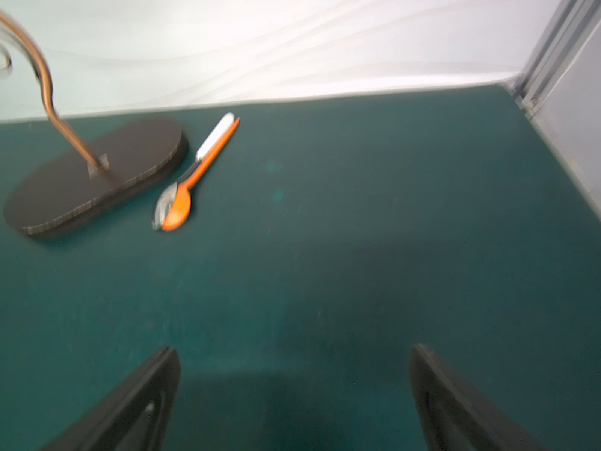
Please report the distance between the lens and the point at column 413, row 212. Around 10.5 inches.
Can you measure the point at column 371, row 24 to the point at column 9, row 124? Around 24.9 inches.
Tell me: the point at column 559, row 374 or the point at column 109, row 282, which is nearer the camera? The point at column 559, row 374.
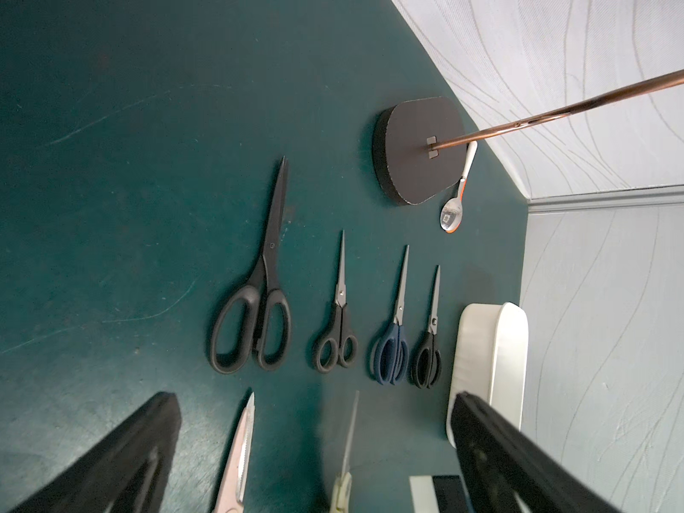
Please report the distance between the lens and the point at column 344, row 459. Around 12.7 inches.
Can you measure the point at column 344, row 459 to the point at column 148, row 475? Around 11.5 inches.
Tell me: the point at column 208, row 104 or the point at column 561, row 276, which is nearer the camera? The point at column 208, row 104.
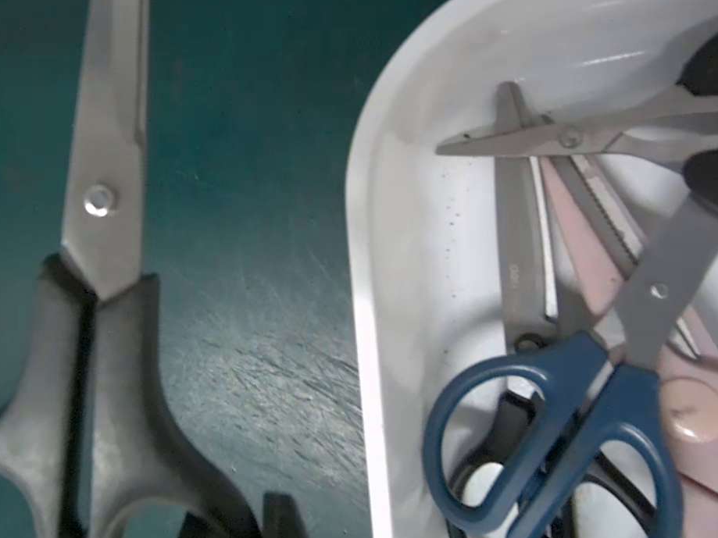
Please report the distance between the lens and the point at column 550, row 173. Around 7.6 inches.
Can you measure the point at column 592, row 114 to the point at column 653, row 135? Around 0.7 inches.
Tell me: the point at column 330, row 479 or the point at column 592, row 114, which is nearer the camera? The point at column 592, row 114.
